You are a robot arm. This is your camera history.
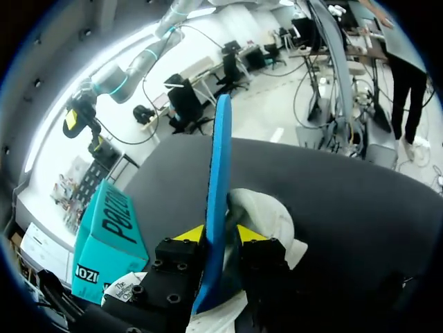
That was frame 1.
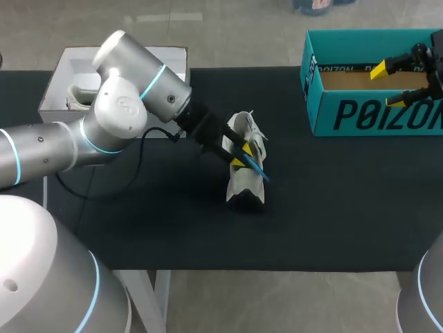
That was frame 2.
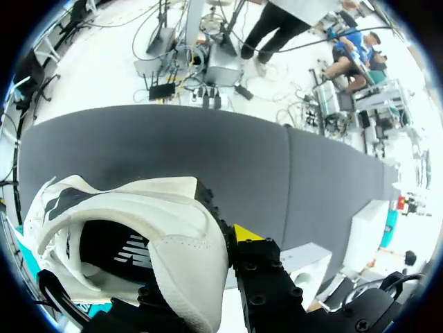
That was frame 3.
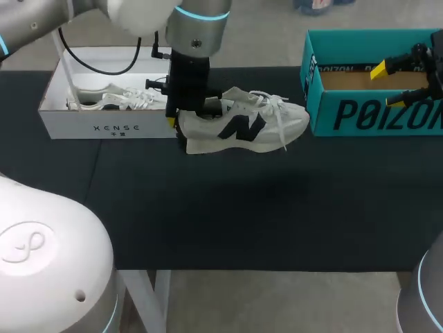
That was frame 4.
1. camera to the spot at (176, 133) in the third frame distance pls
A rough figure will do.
Approximately 31 cm
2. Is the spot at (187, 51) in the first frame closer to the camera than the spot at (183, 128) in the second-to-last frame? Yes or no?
No
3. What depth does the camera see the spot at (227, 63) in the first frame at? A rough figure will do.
Approximately 235 cm
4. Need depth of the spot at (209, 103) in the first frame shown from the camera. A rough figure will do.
Approximately 327 cm
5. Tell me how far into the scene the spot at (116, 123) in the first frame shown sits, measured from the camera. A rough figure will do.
Approximately 220 cm
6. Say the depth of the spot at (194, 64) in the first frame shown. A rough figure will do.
Approximately 285 cm
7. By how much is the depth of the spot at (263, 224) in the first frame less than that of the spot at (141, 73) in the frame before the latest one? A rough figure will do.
65 cm
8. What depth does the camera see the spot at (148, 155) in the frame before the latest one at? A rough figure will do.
Approximately 30 cm
